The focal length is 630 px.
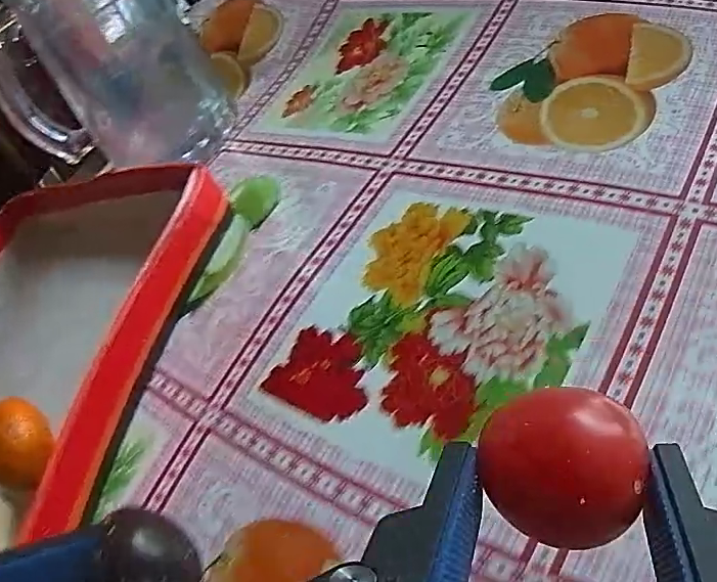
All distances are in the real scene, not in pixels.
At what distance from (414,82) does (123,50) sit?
151 millimetres

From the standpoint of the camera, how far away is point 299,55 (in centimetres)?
35.8

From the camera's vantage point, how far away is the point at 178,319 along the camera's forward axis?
0.833ft

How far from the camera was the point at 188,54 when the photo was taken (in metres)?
0.309

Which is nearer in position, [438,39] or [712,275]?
[712,275]

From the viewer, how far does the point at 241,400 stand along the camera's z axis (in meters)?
0.211

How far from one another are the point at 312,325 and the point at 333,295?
1.4cm

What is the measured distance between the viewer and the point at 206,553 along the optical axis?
179 mm

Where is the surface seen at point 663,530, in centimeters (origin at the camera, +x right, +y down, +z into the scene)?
(4.6, 3.9, 8.6)

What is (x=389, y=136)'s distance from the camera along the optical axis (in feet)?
0.886

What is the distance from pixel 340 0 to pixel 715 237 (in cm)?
28.1

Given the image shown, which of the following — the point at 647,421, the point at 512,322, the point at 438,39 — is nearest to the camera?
the point at 647,421

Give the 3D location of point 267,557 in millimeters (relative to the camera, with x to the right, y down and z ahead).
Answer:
(-30, 74, 169)

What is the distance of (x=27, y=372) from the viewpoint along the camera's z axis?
0.284m

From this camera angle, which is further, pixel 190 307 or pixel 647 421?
pixel 190 307

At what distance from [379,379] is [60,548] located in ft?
0.348

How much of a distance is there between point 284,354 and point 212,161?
0.157m

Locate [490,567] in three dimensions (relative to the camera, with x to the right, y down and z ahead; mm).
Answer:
(29, 67, 140)

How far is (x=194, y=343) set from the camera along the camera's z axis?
0.241 m

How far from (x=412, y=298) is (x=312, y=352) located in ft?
0.124

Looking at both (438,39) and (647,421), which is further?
(438,39)

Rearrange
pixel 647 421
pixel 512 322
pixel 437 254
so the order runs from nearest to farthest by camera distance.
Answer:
1. pixel 647 421
2. pixel 512 322
3. pixel 437 254

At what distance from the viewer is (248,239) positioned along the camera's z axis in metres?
0.266
